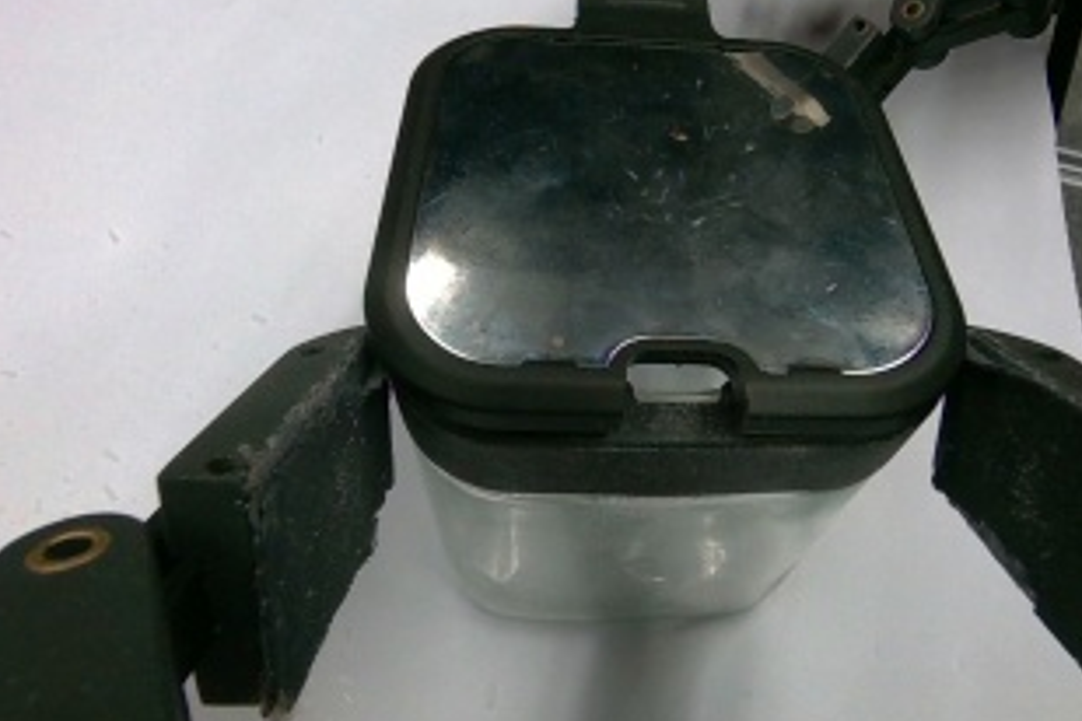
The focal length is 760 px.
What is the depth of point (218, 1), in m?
0.27
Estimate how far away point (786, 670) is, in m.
0.15
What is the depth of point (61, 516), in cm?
16.1
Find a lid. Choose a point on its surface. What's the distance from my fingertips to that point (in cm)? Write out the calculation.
Where the fingertips would meet: at (668, 366), depth ≈ 11.2 cm
Lid: at (653, 208), depth ≈ 9.0 cm
Ahead = object depth − fingertip depth = 9.0 − 11.2 = -2.2 cm
Right of the fingertips ≈ -0.4 cm
Down from the fingertips ≈ -2.0 cm
Total distance = √(ahead² + right² + down²) = √((-2.2)² + (-0.4)² + (-2.0)²) = 3.0 cm
